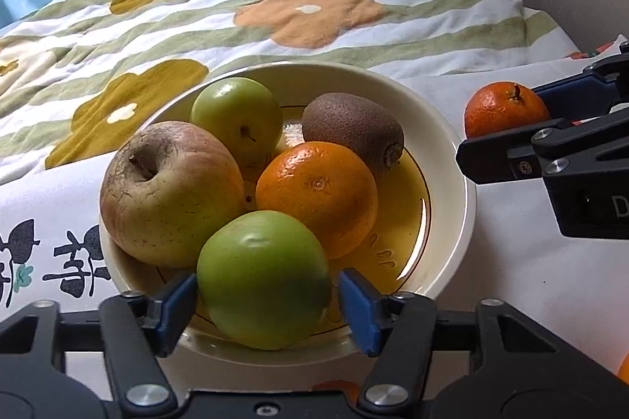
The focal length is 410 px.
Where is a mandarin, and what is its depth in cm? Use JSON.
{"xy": [320, 184], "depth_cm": 18.1}
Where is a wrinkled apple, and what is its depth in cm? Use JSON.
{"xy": [172, 186], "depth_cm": 17.3}
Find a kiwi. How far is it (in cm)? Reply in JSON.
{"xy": [347, 120], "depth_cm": 21.8}
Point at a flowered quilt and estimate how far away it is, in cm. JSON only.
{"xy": [57, 88], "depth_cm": 74.2}
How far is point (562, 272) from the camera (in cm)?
18.2
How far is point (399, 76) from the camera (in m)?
0.585
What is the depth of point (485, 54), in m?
0.588
